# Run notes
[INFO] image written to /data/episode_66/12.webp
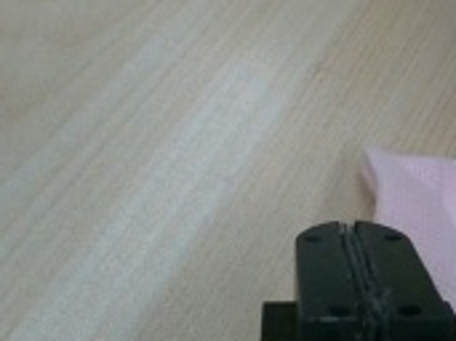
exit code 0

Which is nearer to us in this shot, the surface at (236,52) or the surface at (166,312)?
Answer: the surface at (166,312)
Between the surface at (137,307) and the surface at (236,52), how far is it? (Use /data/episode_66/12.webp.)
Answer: 2.7 inches or so.
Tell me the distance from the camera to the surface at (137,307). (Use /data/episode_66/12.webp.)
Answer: 5.0 inches from the camera.
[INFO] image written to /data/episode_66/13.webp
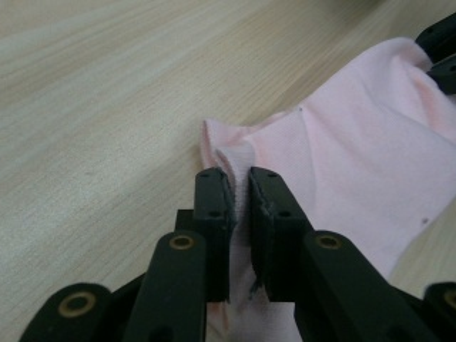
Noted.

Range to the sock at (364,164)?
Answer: 5.3 inches from the camera.
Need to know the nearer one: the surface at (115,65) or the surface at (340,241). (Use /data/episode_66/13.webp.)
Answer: Should be the surface at (340,241).
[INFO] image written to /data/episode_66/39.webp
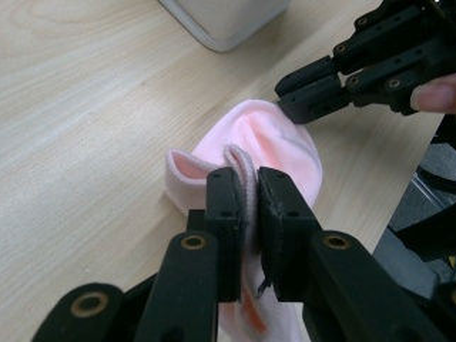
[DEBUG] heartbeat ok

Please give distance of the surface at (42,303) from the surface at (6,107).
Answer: About 3.9 inches apart.
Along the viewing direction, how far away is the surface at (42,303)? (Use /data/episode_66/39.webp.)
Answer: About 5.4 inches from the camera.
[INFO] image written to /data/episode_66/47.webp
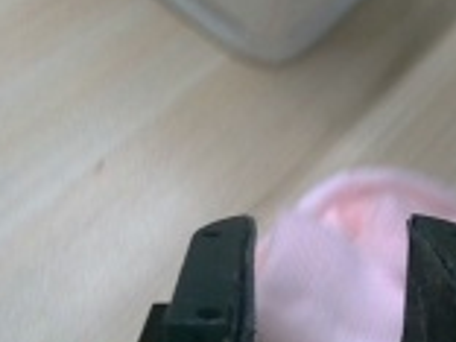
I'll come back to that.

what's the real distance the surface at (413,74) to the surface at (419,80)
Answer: That's roughly 0.1 inches.
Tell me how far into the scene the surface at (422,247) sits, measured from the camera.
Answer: 3.5 inches from the camera.
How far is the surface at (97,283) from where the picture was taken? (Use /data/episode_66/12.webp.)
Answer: Approximately 5.1 inches.
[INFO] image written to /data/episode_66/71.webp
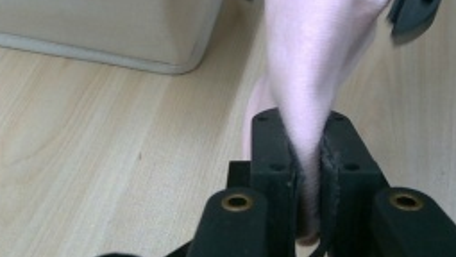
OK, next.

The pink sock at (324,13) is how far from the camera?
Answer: It's about 3.4 inches away.
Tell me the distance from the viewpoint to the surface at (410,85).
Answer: Somewhere near 9.2 inches.
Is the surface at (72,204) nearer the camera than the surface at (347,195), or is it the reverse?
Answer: the surface at (347,195)
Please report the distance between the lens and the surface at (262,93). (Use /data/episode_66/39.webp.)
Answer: 8.9 inches, roughly.
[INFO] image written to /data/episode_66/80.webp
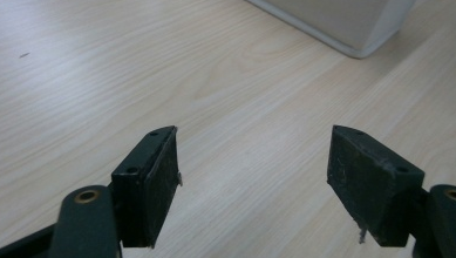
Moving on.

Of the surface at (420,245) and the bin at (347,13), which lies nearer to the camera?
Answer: The surface at (420,245) is nearer.
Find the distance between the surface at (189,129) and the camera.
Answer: 8.1 inches or so.
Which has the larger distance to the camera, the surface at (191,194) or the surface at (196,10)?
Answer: the surface at (196,10)
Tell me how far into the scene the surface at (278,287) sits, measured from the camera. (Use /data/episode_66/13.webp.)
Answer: Close to 3.2 inches.
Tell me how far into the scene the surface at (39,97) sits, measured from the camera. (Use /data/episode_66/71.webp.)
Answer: Looks like 9.7 inches.
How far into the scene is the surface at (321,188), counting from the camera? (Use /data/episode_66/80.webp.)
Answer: About 7.1 inches.
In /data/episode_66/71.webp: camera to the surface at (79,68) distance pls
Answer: It's about 10.0 inches away.
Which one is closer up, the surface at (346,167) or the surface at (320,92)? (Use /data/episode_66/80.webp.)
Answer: Pretty sure it's the surface at (346,167).
